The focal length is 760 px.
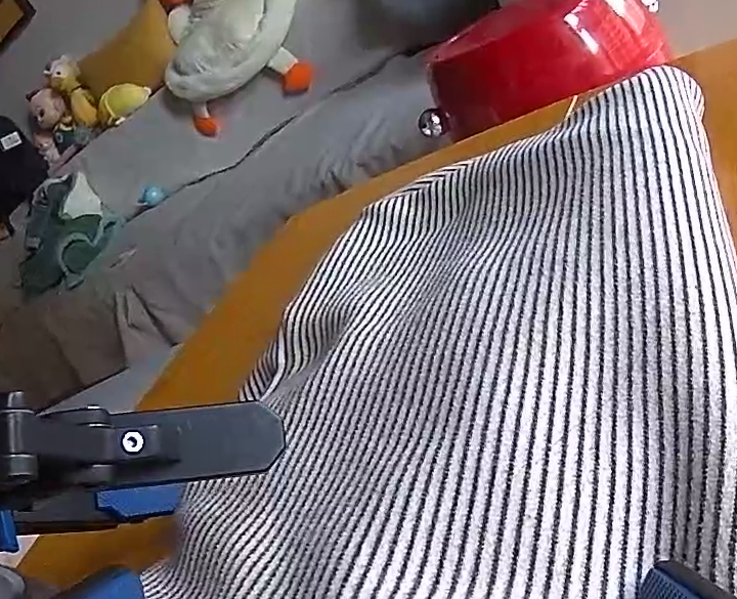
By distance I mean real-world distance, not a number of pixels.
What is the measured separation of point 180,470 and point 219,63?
1.782m

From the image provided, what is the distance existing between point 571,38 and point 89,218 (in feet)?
5.905

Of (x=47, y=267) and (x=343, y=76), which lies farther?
(x=47, y=267)

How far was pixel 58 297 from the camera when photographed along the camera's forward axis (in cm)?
179.8

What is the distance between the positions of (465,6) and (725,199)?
1334 millimetres

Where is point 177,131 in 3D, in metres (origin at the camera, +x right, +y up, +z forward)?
(-0.529, 0.475, 2.056)

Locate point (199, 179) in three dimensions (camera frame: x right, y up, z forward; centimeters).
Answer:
(-46.8, 33.8, 207.2)

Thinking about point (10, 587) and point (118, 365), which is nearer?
point (10, 587)

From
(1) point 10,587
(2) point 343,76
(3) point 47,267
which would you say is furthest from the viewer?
(3) point 47,267

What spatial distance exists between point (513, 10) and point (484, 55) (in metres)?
0.127

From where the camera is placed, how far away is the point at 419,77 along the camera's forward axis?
4.356 ft

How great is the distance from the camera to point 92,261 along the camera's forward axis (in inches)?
73.63

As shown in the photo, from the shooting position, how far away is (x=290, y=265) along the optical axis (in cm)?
53.9

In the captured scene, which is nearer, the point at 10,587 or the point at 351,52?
the point at 10,587

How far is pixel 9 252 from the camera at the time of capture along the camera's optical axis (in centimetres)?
245.4

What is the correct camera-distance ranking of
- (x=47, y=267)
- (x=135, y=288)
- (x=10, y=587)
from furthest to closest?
(x=47, y=267) > (x=135, y=288) > (x=10, y=587)

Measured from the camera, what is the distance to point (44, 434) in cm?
16.1

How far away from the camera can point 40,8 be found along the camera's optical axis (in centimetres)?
225.7

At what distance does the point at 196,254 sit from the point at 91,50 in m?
1.250

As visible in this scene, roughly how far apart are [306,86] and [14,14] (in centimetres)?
126.1

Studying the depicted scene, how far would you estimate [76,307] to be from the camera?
5.540ft

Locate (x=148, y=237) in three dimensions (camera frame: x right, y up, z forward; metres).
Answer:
(-0.506, 0.151, 1.718)

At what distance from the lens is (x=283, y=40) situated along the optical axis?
178.4 cm
